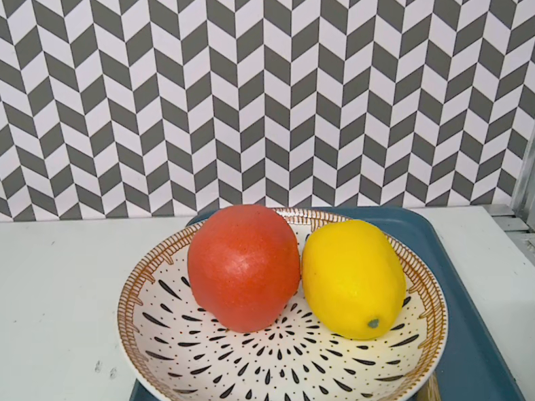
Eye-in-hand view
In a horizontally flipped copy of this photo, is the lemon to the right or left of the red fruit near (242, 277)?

left

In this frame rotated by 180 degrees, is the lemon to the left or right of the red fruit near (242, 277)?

left

